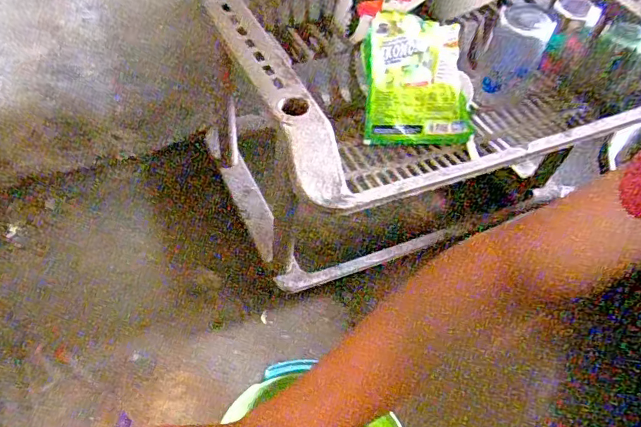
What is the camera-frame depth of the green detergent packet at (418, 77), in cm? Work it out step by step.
Edges: (413, 14), (413, 145)
Actual span across the line of sight ≈ 14.4 cm
Span in pixels = 145 - 14 = 131 px
Focal length ≈ 470 px
Depth = focal length × actual span / span in pixels = 470 × 14.4 / 131 = 51.7 cm
